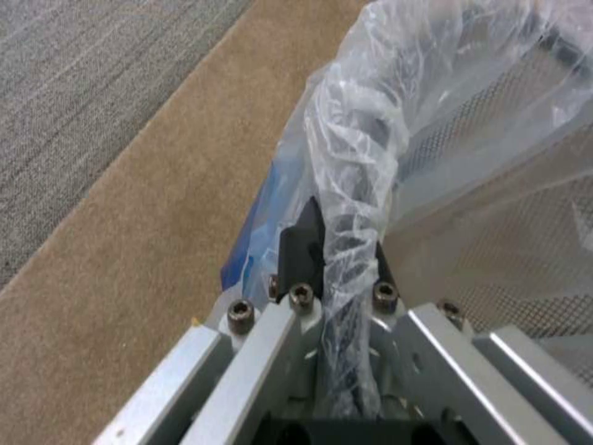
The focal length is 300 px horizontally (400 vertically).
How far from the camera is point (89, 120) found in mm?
486

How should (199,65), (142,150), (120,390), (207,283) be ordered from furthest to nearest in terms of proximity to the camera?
1. (199,65)
2. (142,150)
3. (207,283)
4. (120,390)

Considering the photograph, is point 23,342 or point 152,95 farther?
point 152,95

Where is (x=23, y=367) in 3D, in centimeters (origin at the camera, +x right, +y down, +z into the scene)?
(-31.1, 12.4, 34.0)

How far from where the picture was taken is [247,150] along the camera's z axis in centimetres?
51.8

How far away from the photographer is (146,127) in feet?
1.640

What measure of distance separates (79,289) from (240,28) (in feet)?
1.592

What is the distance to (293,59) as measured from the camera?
2.078ft

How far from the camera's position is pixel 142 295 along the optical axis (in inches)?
15.54

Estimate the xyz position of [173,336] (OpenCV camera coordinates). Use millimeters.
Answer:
(-155, 109, 383)

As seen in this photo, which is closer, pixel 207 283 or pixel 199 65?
pixel 207 283

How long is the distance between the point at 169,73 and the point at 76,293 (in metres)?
0.329

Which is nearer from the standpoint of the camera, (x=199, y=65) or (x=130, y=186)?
(x=130, y=186)

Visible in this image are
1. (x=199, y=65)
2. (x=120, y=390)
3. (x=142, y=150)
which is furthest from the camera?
(x=199, y=65)

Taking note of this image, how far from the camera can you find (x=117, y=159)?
1.530 ft

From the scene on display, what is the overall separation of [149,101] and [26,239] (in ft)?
0.788

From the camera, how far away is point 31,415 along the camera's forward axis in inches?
12.79

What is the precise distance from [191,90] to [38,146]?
0.241 meters

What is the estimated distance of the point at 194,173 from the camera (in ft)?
1.578

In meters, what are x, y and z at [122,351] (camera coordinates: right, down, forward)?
(-0.212, 0.119, 0.365)

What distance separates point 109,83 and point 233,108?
21.6 centimetres

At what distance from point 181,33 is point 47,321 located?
1.491ft

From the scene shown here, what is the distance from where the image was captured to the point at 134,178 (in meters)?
0.459
